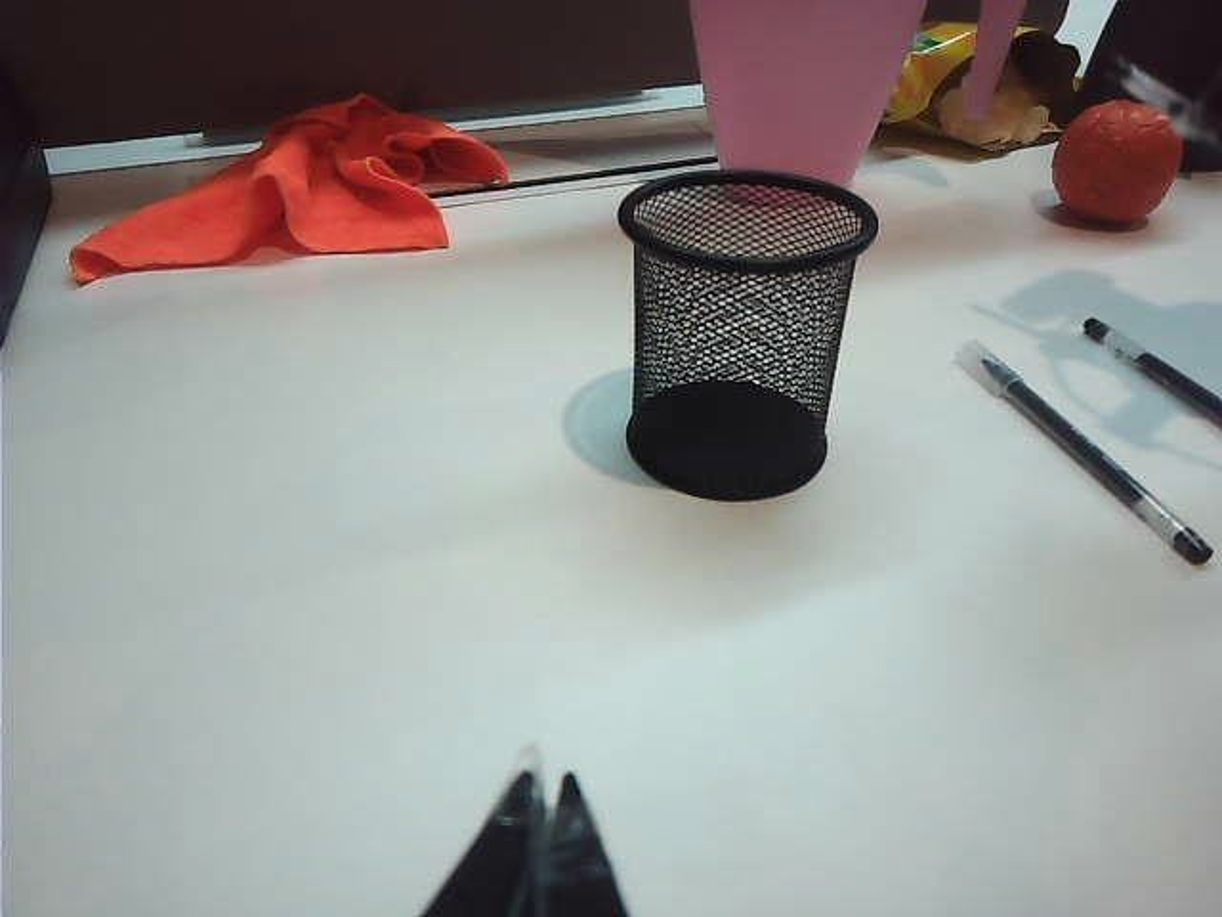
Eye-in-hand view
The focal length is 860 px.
* **the pen basket @ x=722, y=396 span across:** 7 cm
* **the pen basket @ x=722, y=396 distance to camera:** 31 cm
* **approx. length of the pen basket @ x=722, y=396:** 12 cm
